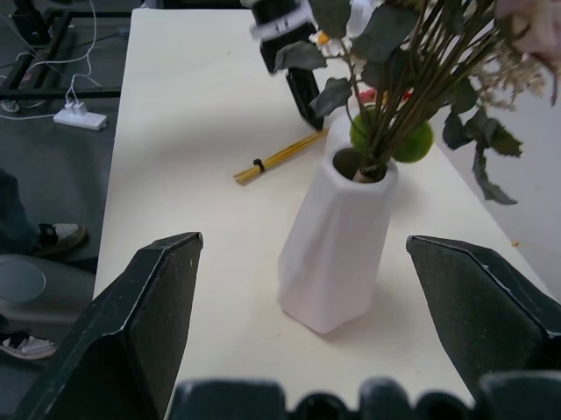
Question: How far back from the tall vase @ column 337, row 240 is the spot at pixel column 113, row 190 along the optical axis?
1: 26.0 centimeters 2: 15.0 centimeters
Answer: 2: 15.0 centimeters

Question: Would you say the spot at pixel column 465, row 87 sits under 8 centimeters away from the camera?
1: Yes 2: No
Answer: 2: No

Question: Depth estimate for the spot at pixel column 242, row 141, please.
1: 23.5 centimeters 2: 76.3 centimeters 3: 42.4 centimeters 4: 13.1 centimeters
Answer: 3: 42.4 centimeters

